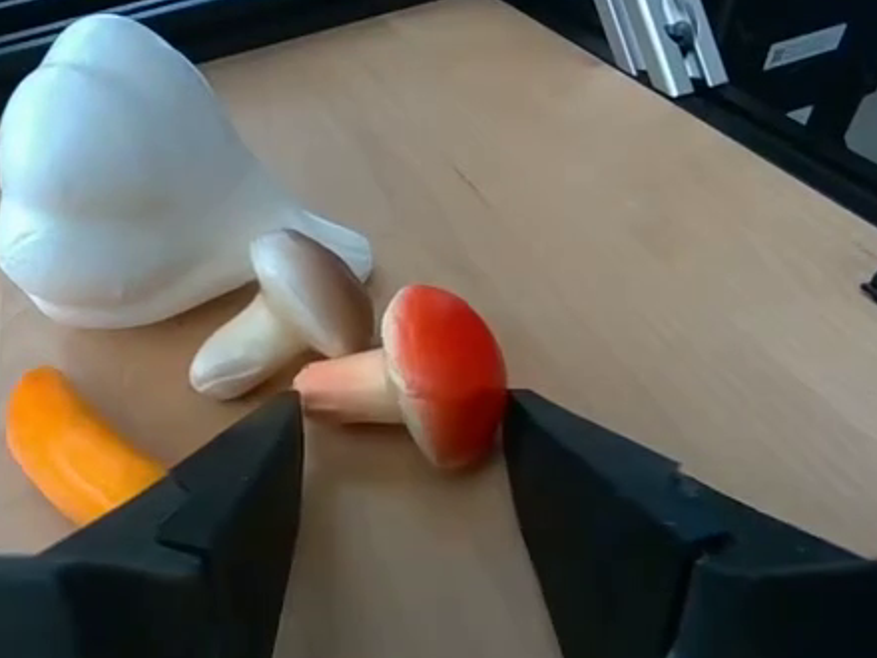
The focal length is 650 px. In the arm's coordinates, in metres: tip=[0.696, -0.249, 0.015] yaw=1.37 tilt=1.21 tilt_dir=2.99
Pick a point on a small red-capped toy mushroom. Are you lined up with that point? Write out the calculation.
Small red-capped toy mushroom: at (427, 381)
Spot straight below the gripper: (405, 432)
Offset right in the image ≈ 0.005 m
Offset up in the image ≈ -0.004 m
Image right, in the arm's axes = (cos(yaw), sin(yaw)) = (cos(1.37), sin(1.37)) = (0.199, 0.980)
Image up, in the arm's axes = (-sin(yaw), cos(yaw)) = (-0.980, 0.199)
Move = offset right × image right + offset up × image up = 0.005 × (0.199, 0.980) + (-0.004) × (-0.980, 0.199) = (0.005, 0.004) m
New position = tip + move = (0.696, -0.249) + (0.005, 0.004) = (0.701, -0.245) m
Length of the move = √(0.005² + 0.004²) = 0.006 m
Lined up (within 0.02 m)? 0.006 < 0.02, so yes
